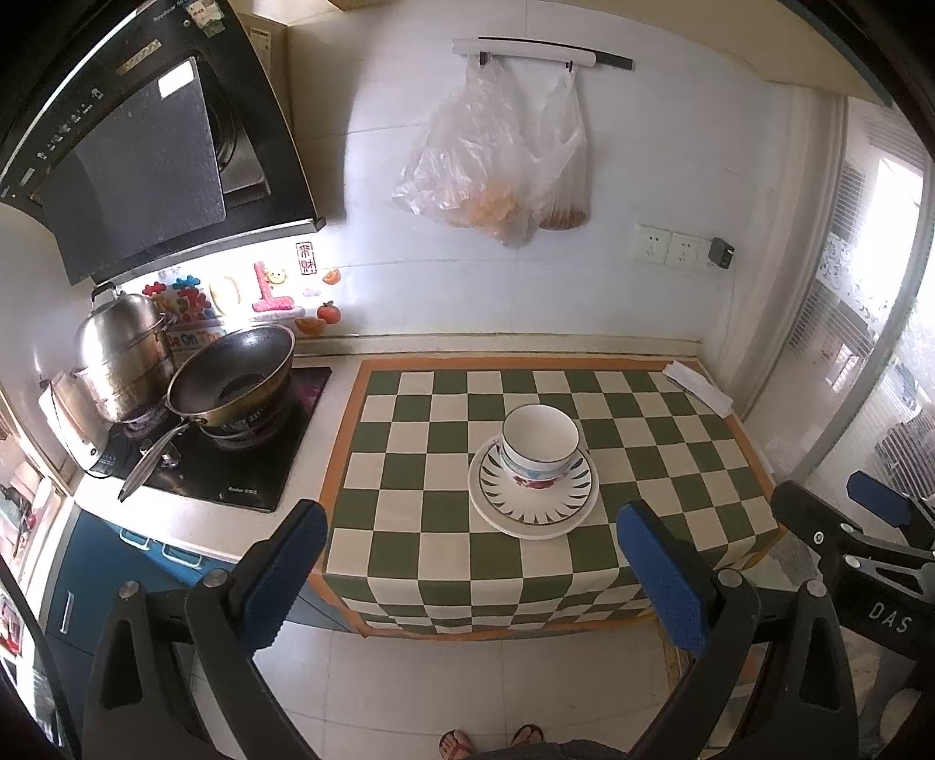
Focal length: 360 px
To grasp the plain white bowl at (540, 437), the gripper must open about eleven centimetres.
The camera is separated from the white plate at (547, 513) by fifty-three centimetres.
